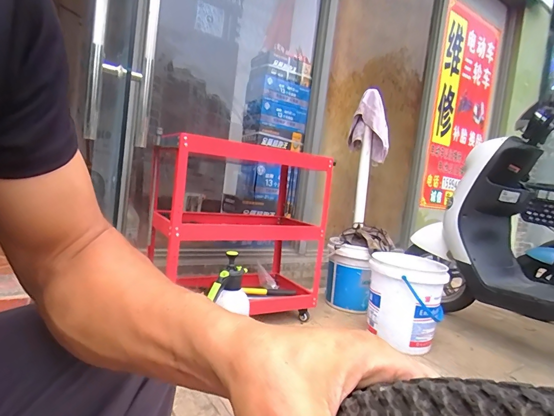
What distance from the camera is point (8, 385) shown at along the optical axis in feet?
1.03

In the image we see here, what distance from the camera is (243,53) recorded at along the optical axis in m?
1.63

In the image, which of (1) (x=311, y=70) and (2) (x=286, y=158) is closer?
(2) (x=286, y=158)

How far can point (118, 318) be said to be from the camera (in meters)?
0.24

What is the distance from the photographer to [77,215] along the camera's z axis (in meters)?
0.28

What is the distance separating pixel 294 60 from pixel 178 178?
967mm

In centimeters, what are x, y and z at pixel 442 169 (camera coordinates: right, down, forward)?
(118.9, -27.4, 246.9)

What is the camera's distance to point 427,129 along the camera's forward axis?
7.297 ft

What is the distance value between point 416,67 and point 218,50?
1.16 metres

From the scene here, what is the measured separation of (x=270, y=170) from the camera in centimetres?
170.9

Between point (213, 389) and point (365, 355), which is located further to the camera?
point (213, 389)

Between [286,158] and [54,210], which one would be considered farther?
[286,158]

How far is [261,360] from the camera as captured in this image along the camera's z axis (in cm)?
17.4

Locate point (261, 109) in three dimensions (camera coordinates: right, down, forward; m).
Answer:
(-0.076, -0.472, 1.654)

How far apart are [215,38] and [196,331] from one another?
1.57 metres

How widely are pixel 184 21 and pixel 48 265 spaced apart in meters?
1.47

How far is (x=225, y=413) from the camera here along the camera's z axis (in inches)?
33.42

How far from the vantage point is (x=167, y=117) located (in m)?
1.48

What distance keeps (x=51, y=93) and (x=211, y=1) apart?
145.5cm

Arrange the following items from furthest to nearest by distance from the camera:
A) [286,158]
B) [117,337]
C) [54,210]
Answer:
[286,158] > [54,210] > [117,337]

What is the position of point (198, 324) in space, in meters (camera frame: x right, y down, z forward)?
(-0.047, 0.070, 0.208)

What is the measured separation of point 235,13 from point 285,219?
0.95 metres

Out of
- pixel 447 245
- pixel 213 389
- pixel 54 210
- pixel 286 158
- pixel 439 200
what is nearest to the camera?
pixel 213 389
